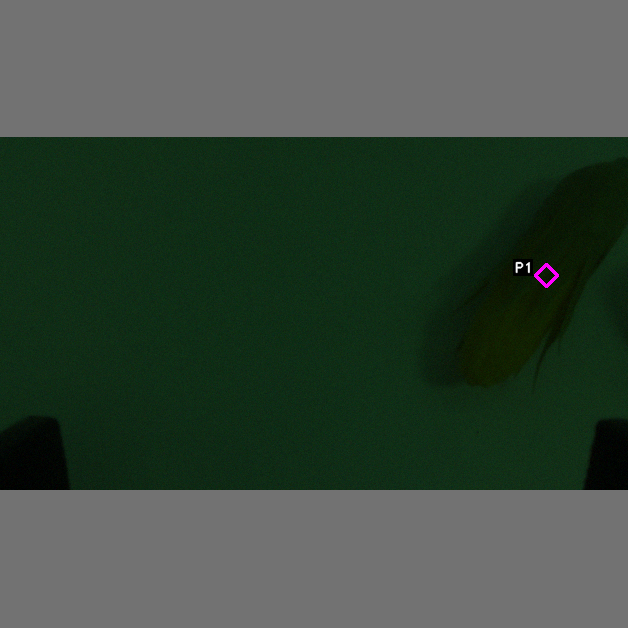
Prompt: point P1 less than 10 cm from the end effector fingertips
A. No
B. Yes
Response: A.

